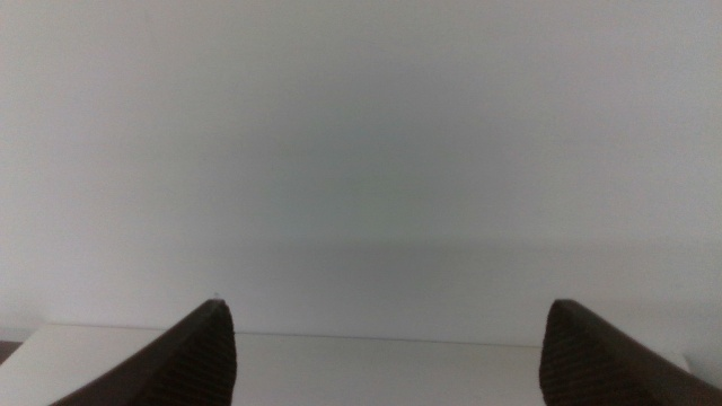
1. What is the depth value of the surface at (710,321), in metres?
0.627m.
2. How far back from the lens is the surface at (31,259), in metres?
0.816m.
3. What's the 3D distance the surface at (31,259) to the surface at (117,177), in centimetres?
25.5cm.
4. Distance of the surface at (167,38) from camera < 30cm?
Nope.
